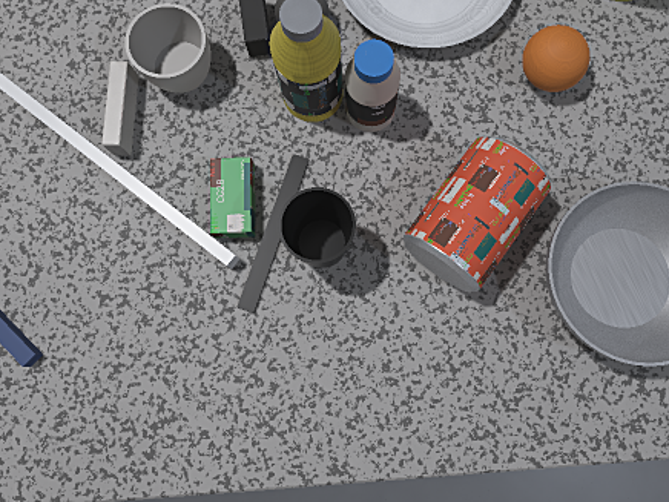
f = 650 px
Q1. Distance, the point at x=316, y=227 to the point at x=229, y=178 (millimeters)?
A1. 85mm.

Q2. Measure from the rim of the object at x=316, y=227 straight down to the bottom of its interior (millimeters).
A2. 75mm.

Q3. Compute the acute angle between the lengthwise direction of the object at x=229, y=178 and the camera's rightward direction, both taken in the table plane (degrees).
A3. 88 deg.

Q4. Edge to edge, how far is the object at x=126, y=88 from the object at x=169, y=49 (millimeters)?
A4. 7mm.

